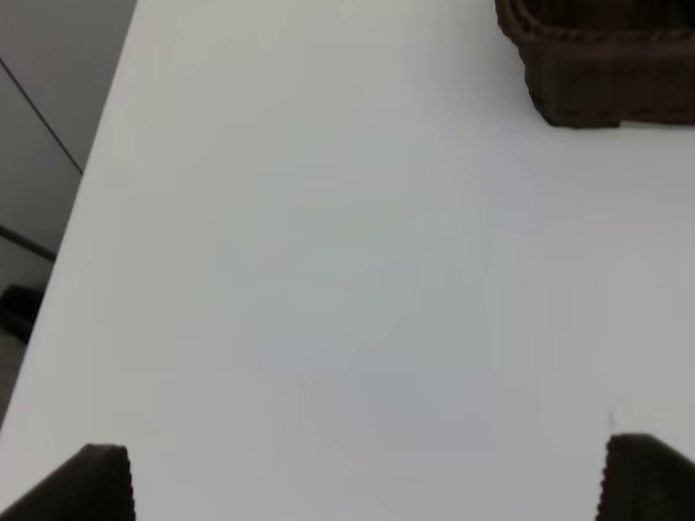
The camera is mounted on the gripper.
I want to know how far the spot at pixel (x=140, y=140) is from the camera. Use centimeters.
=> Approximately 56.6 cm
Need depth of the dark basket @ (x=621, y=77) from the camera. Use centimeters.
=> Approximately 45.7 cm
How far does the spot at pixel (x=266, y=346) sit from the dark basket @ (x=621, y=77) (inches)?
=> Approximately 10.3 in
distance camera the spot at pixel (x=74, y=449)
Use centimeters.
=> Approximately 45.0 cm
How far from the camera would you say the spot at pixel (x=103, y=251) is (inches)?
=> Approximately 20.5 in
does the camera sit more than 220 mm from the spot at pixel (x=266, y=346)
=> Yes
